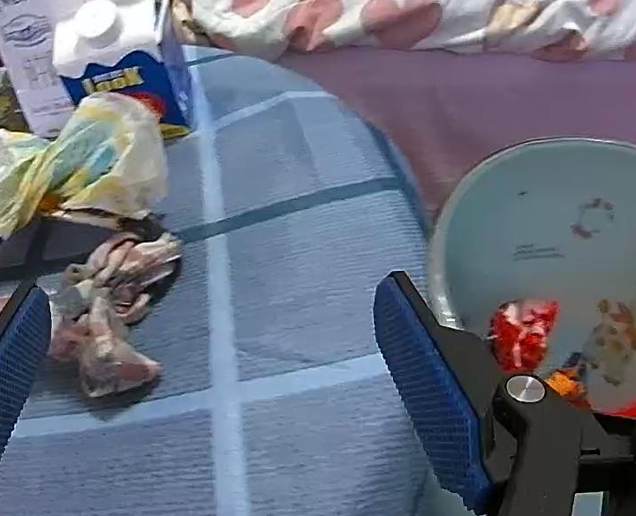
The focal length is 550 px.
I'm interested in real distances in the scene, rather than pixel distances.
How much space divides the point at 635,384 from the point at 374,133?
0.281 m

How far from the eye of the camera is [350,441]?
0.188m

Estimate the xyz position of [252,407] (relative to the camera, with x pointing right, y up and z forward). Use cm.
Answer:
(-2.2, -5.6, 19.9)

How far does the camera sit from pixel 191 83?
38.9 cm

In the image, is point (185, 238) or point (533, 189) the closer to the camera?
point (185, 238)

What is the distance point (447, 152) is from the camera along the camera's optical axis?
2.723 feet

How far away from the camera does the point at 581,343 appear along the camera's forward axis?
0.399 meters

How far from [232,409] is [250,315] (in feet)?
0.157

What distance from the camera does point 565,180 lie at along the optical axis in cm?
32.9

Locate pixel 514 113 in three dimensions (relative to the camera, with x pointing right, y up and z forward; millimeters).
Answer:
(307, 204, 777)

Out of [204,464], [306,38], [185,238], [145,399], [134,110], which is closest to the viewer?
[204,464]

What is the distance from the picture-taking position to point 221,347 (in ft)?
0.727

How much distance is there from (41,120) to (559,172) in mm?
371

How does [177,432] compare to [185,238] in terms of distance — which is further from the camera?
[185,238]

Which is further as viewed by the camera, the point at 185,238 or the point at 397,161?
the point at 397,161

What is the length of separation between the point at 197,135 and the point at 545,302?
0.269m

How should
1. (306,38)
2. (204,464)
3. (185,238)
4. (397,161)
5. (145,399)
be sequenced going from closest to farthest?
1. (204,464)
2. (145,399)
3. (185,238)
4. (397,161)
5. (306,38)

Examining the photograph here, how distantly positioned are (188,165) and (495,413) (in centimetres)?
27.8

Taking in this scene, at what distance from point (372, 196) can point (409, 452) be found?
137 millimetres

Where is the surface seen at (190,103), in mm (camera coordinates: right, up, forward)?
(-90, 110, 370)

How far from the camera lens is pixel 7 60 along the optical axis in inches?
12.83

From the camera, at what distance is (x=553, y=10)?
672 millimetres

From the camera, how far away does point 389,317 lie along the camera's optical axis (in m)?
0.108
